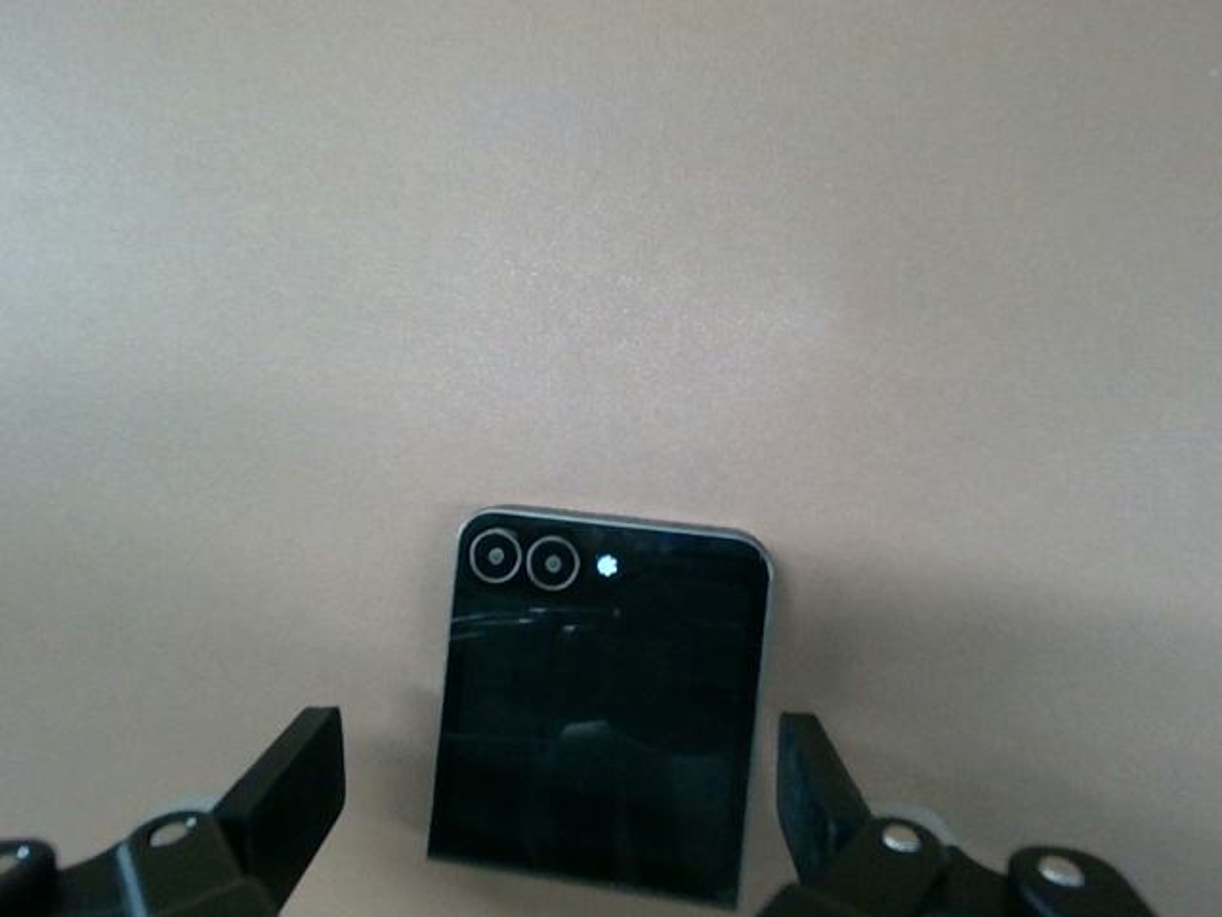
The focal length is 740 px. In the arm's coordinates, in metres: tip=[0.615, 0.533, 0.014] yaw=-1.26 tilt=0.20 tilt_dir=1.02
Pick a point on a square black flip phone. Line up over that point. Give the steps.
Square black flip phone: at (608, 635)
Where the gripper would land: (572, 721)
Error right in the image ≈ 0.008 m
Error up in the image ≈ 0.019 m
Image right, in the arm's axes = (cos(yaw), sin(yaw)) = (cos(-1.26), sin(-1.26)) = (0.306, -0.952)
Image up, in the arm's axes = (-sin(yaw), cos(yaw)) = (0.952, 0.306)
Move = error right * image right + error up * image up = 0.008 * (0.306, -0.952) + 0.019 * (0.952, 0.306) = (0.021, -0.002) m
New position = tip + move = (0.615, 0.533) + (0.021, -0.002) = (0.636, 0.531) m
Distance to move = sqrt(0.021^2 + (-0.002)^2) = 0.021 m
Already lined up (within 0.02 m)? 0.021 >= 0.02, so no
